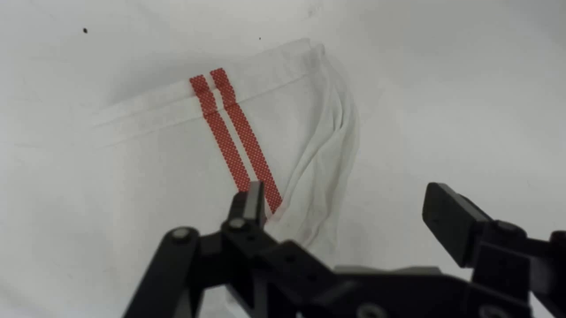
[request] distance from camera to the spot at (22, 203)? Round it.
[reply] about 21 centimetres
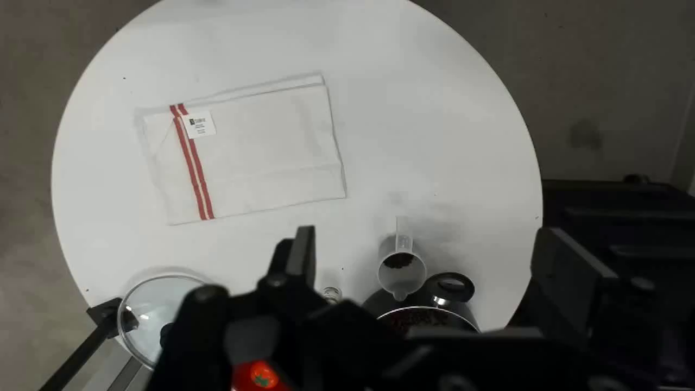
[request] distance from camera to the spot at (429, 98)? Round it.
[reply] about 65 centimetres
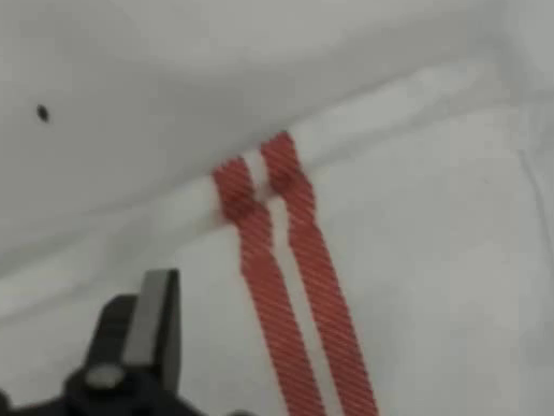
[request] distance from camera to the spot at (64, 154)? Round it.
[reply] about 19 centimetres
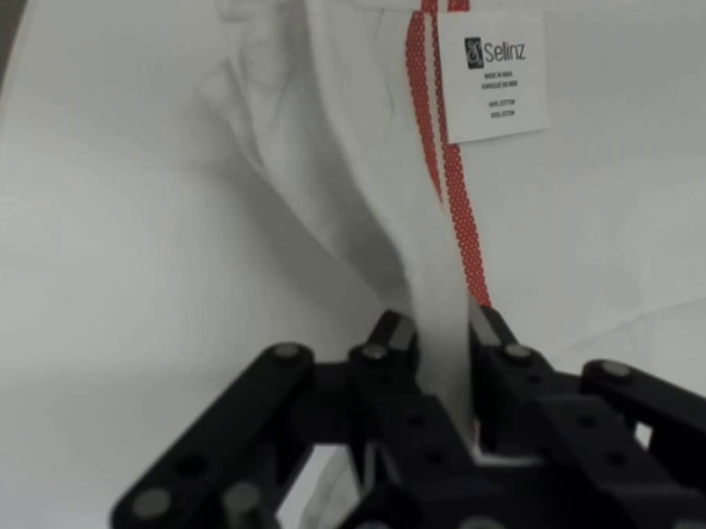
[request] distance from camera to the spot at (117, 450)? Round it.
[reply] about 21 centimetres
